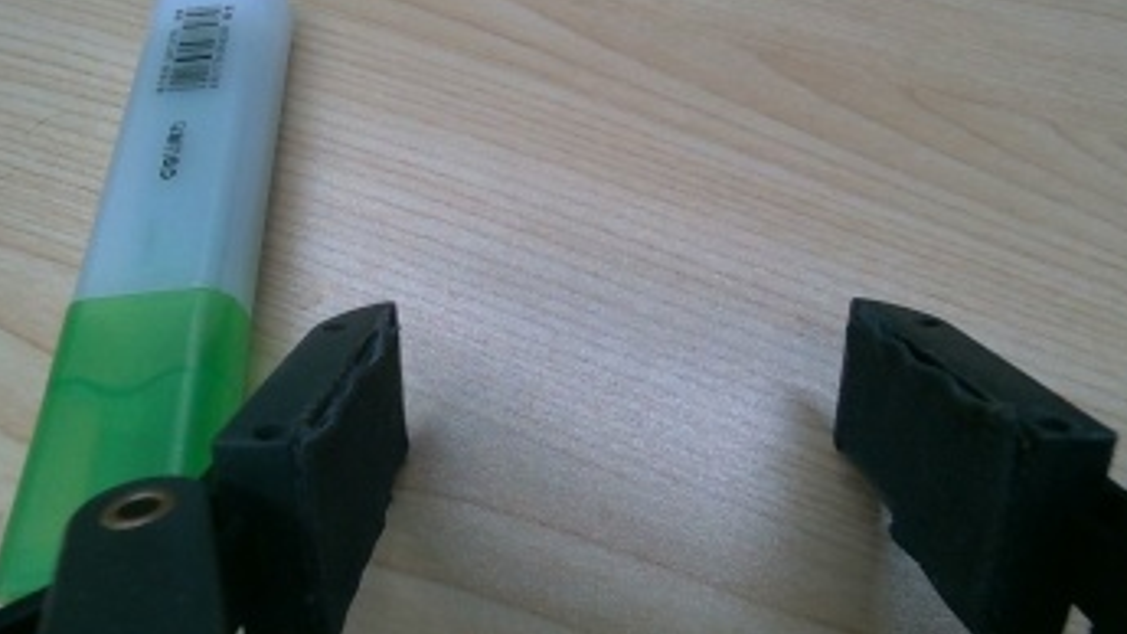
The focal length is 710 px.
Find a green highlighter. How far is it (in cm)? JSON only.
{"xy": [145, 383], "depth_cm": 9.5}
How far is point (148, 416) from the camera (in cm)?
9.3
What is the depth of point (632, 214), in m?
0.13
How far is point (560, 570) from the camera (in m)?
0.10
